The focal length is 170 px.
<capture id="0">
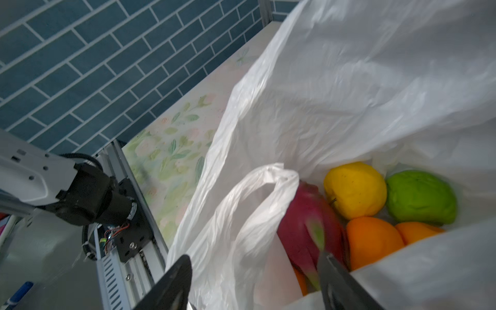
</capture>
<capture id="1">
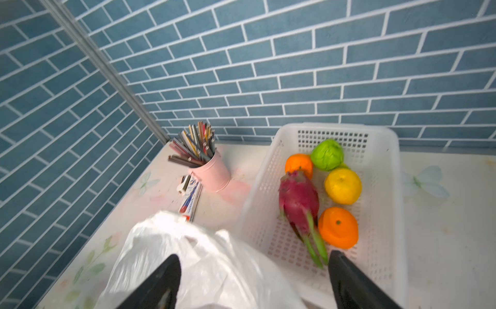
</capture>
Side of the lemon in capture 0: right.
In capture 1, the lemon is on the right.
